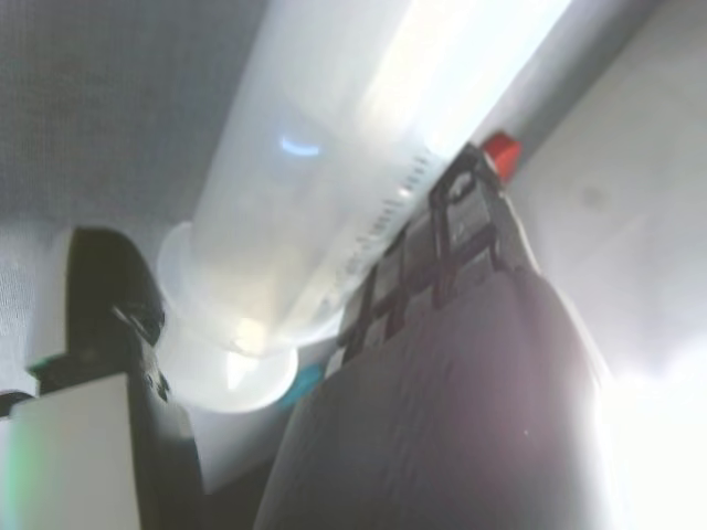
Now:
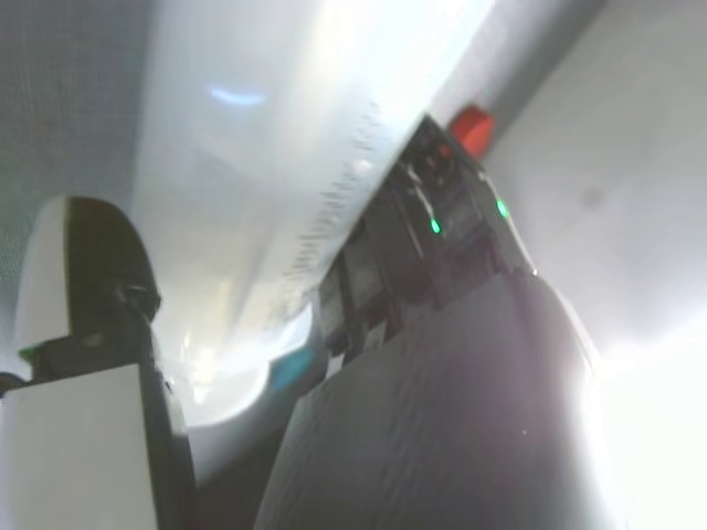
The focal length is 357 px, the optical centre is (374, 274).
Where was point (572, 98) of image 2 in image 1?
[581, 126]
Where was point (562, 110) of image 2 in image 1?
[572, 137]
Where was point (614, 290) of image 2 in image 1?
[624, 309]
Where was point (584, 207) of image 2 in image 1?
[594, 227]
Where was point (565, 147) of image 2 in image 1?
[574, 170]
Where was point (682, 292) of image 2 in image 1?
[690, 311]
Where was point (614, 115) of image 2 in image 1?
[622, 142]
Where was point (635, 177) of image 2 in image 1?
[643, 200]
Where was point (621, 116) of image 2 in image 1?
[628, 143]
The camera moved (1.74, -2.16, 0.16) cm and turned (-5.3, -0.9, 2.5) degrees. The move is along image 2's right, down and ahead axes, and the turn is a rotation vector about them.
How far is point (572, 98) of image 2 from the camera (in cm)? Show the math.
Same point in image 1: (581, 126)
Lens distortion: small
Corrected for the turn = (581, 126) rotated by (5.3, 0.9, -2.5) degrees = (591, 74)
Parallax in y = 74 - 98 = -24 px
Pixels from centre = 74 - 274 = -200 px
Depth = (focal length · move down - pixels from centre · move ahead) / parallax = (357 · (-2.16) - (-200) · 0.16) / (-24) = (-771.12 - (-32)) / (-24) = -739.12 / (-24) = 30.8 cm
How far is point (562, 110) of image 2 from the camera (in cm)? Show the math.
Same point in image 1: (572, 137)
Lens distortion: small
Corrected for the turn = (572, 137) rotated by (5.3, 0.9, -2.5) degrees = (581, 87)
Parallax in y = 87 - 110 = -23 px
Pixels from centre = 87 - 274 = -187 px
Depth = (focal length · move down - pixels from centre · move ahead) / parallax = (357 · (-2.16) - (-187) · 0.16) / (-23) = (-771.12 - (-29.92)) / (-23) = -741.2 / (-23) = 32.2 cm
